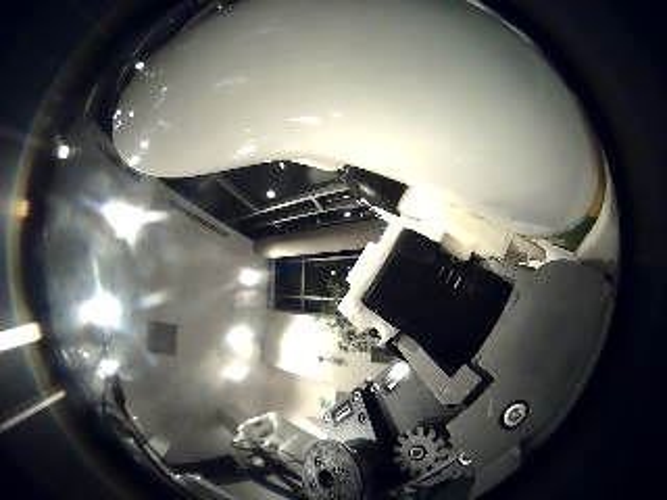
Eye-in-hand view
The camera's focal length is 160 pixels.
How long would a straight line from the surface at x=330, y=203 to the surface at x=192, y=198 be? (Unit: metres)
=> approximately 2.51 meters
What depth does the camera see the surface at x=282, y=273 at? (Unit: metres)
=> approximately 4.20 meters
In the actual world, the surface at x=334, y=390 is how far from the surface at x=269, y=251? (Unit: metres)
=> approximately 3.29 meters
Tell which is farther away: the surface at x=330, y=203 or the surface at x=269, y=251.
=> the surface at x=269, y=251
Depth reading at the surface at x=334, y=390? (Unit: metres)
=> approximately 2.51 meters
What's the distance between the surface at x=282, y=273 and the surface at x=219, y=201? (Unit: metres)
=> approximately 2.44 meters
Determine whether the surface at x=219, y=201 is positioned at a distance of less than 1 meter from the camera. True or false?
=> false
